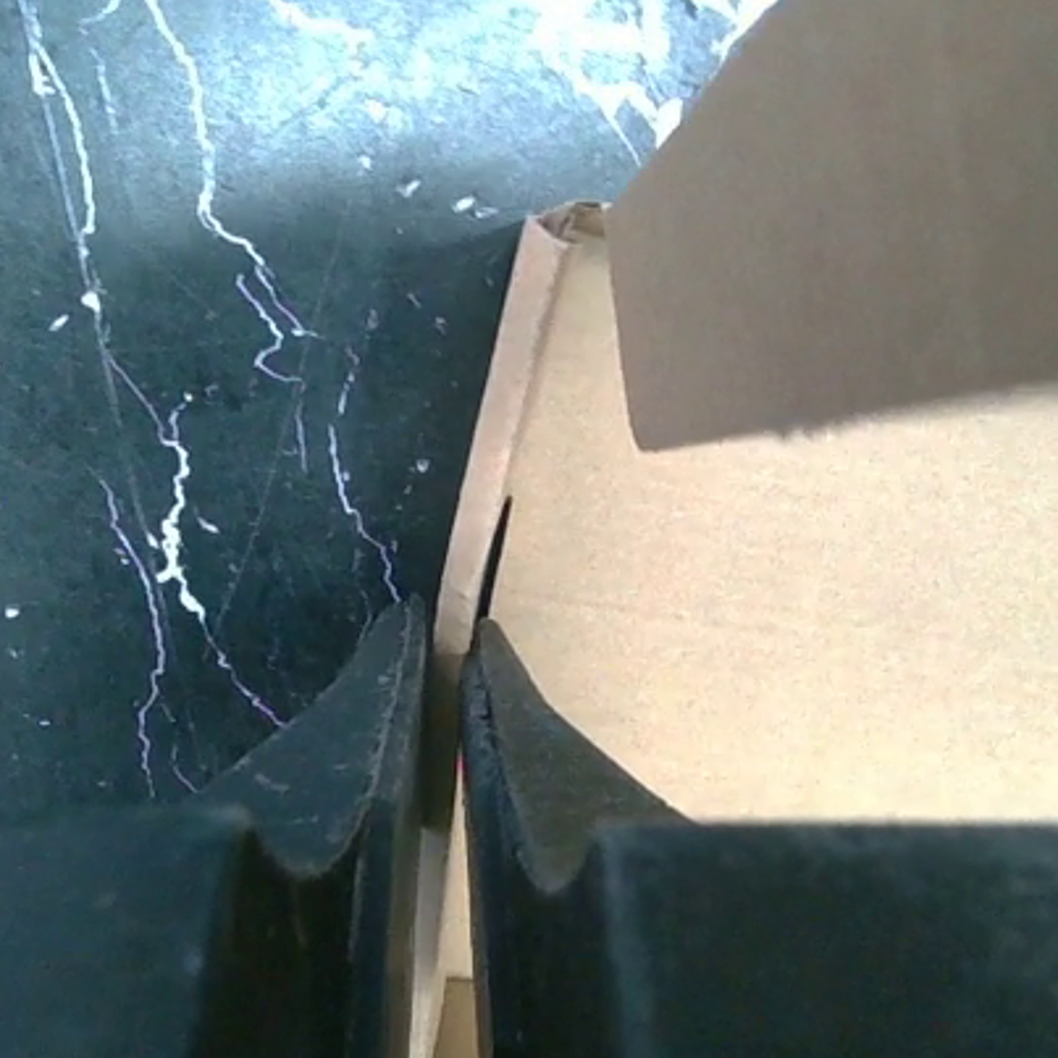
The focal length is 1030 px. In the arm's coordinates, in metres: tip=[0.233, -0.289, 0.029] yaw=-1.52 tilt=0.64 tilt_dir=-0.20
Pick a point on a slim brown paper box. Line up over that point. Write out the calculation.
Slim brown paper box: at (765, 576)
Going straight down, the gripper lands at: (423, 600)
Error right in the picture ≈ 0.056 m
Error up in the picture ≈ 0.002 m
Picture right, in the arm's axes = (cos(yaw), sin(yaw)) = (cos(-1.52), sin(-1.52)) = (0.051, -0.999)
Picture up, in the arm's axes = (-sin(yaw), cos(yaw)) = (0.999, 0.051)
Move = error right × picture right + error up × picture up = 0.056 × (0.051, -0.999) + 0.002 × (0.999, 0.051) = (0.005, -0.056) m
Goal = tip + move = (0.233, -0.289) + (0.005, -0.056) = (0.238, -0.345) m
Length of the move = √(0.005² + (-0.056)²) = 0.056 m
Lined up to begin with (within 0.02 m)? 0.056 ≥ 0.02, so no
